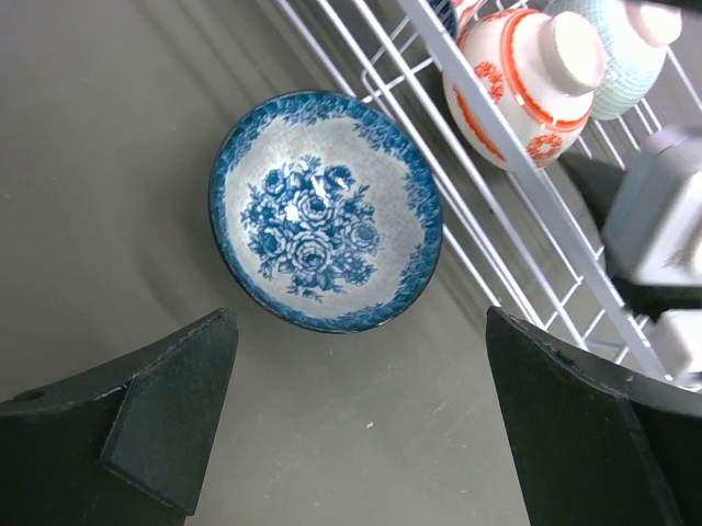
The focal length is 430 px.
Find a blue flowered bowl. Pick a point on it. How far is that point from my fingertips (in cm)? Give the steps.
Where the fingertips would meet: at (359, 318), depth ≈ 14.9 cm
Blue flowered bowl: at (325, 208), depth ≈ 25.1 cm
Forward = object depth - fingertip depth = 25.1 - 14.9 = 10.2 cm
Right of the fingertips ≈ -1.9 cm
Down from the fingertips ≈ -5.1 cm
Distance = √(forward² + right² + down²) = √(10.2² + (-1.9)² + (-5.1)²) = 11.6 cm
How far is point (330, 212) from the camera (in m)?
0.252
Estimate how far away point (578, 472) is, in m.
0.085
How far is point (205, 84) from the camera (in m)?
0.244
